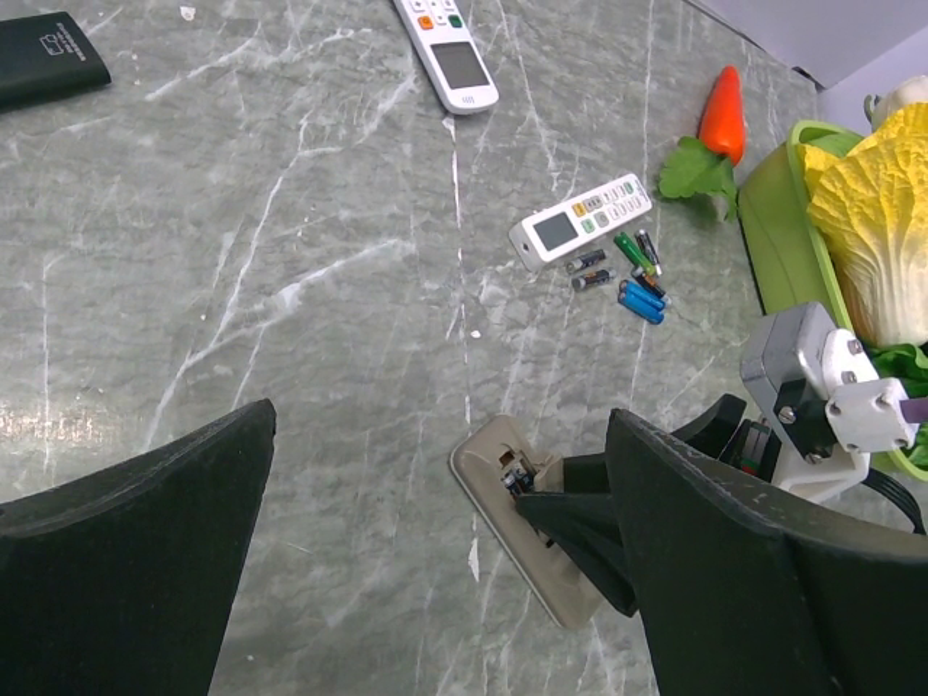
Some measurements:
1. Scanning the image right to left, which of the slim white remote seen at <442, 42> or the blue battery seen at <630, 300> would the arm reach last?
the slim white remote
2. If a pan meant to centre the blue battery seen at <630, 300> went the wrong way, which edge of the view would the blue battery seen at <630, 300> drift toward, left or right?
right
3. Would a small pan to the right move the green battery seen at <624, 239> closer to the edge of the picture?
no
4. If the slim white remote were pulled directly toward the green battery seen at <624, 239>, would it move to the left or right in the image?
right
